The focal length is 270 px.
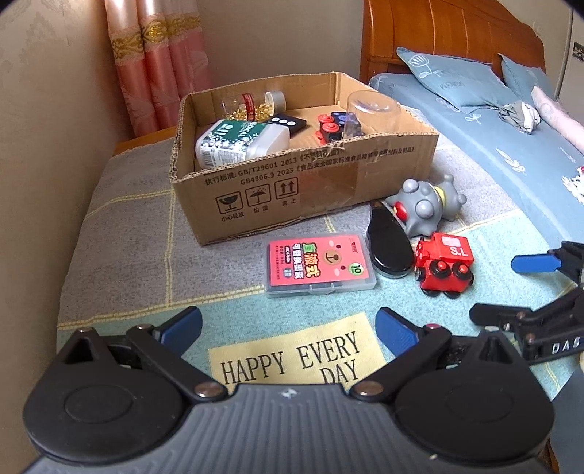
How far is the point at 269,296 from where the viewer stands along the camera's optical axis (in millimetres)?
210

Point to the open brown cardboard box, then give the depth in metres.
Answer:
[314, 186], 0.230 metres

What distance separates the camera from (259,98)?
0.374 metres

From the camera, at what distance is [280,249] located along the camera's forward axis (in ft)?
0.741

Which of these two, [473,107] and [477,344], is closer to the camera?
[477,344]

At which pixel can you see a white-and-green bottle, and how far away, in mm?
[241, 142], 246 mm

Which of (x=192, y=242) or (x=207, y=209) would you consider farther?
(x=192, y=242)

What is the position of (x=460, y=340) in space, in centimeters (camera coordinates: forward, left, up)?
(8.2, -6.4, -3.5)

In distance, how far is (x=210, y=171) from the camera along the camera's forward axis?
18.6cm

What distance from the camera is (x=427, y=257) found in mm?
196

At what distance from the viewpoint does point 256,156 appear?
0.788 ft

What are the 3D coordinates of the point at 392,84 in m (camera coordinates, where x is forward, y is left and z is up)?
(0.892, -0.411, 0.645)

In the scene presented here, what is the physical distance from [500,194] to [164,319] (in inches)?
16.73

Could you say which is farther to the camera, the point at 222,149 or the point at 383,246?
the point at 222,149

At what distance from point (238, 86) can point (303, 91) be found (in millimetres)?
106

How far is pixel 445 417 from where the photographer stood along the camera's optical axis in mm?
41

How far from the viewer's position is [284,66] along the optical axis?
1.057 m

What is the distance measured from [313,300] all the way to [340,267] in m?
0.034

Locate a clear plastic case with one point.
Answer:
(321, 264)

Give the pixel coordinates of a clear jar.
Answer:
(256,104)

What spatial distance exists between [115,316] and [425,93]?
1147 millimetres
